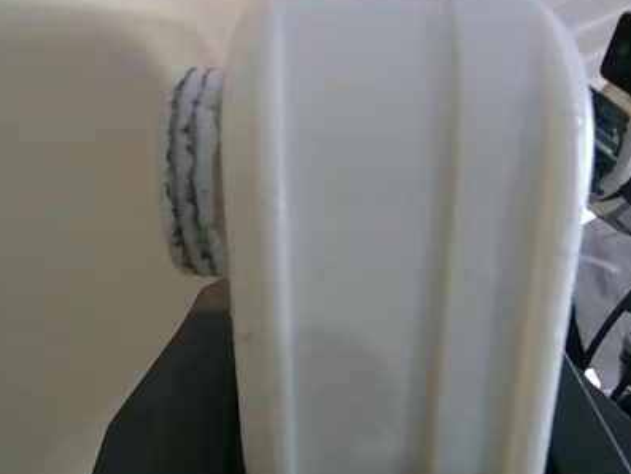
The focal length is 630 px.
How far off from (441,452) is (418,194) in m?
0.024

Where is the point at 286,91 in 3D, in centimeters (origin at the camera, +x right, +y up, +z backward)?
(-0.3, 1.3, -5.7)

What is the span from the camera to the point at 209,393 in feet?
0.215

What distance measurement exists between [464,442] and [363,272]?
19 millimetres

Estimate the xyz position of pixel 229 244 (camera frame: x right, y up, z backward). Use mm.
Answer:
(-8, -1, -61)

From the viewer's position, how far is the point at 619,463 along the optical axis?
2.41 inches

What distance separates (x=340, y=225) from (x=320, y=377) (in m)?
0.014

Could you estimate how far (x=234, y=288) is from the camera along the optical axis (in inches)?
2.37

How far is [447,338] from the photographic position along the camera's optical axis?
5.8 cm

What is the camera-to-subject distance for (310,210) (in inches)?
2.27

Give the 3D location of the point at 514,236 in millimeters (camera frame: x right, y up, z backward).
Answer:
(18, 0, -59)

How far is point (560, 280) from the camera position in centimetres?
5.9

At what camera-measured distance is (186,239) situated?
6.6cm

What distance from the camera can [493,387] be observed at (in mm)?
59

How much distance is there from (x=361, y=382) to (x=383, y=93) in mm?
26

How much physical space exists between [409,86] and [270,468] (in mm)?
37

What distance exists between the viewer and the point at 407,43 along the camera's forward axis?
58mm
